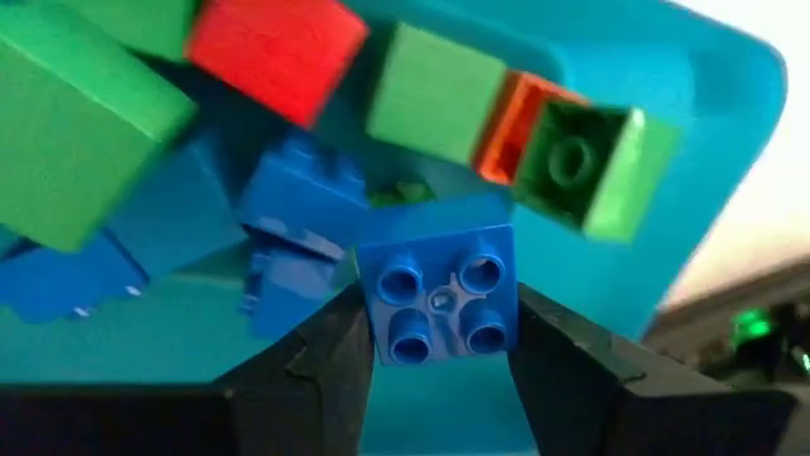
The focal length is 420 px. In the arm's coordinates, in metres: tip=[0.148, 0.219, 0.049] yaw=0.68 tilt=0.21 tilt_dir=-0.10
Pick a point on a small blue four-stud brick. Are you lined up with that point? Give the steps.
Small blue four-stud brick: pixel (436, 298)
Spot straight below the gripper: (446, 300)
Offset right in the image ≈ -0.008 m
Offset up in the image ≈ 0.014 m
Image right, in the arm's axes = (cos(yaw), sin(yaw)) = (cos(0.68), sin(0.68)) = (0.778, 0.629)
Image up, in the arm's axes = (-sin(yaw), cos(yaw)) = (-0.629, 0.778)
Move = offset right · image right + offset up · image up = -0.008 · (0.778, 0.629) + 0.014 · (-0.629, 0.778) = (-0.015, 0.006) m
Goal = tip + move = (0.148, 0.219) + (-0.015, 0.006) = (0.133, 0.225) m
Distance to move = √((-0.015)² + 0.006²) = 0.016 m
Lined up (within 0.02 m)? 0.016 < 0.02, so yes
